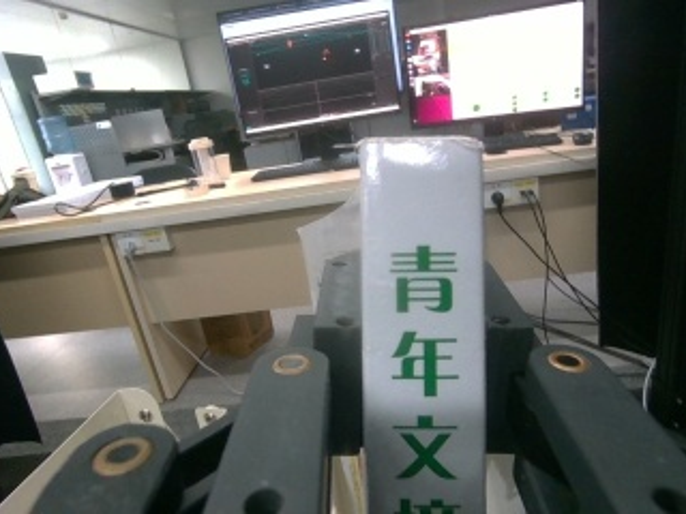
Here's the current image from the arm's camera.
the depth at the spot at pixel column 530, row 416? I need it in m. Roughly is fine.
Answer: 0.07 meters.
Give me the depth of the spot at pixel column 616, row 127. I need it in m. Roughly is fine.
Answer: 1.07 meters.
What depth does the camera see the spot at pixel column 427, row 437 at? I need it in m. Roughly is fine.
Answer: 0.07 meters.
Please determine how far apart the spot at pixel column 427, row 437 and the spot at pixel column 466, row 31 are. I need it in m. Roughly is fine.
Answer: 1.72 meters.
depth of the spot at pixel column 442, row 341
I need it in m. Roughly is fine.
Answer: 0.07 meters.
From the camera, how far is the spot at pixel column 466, row 31? I need it in m. Roughly is fine.
Answer: 1.54 meters.
If I'm looking through this camera, how far away is the spot at pixel column 339, row 172? I need it in m. Roughly is fine.
Answer: 1.56 meters.
So how far away from us is the spot at pixel column 5, row 367 in this picture? I need it in m. Roughly is fine.
Answer: 1.37 meters.
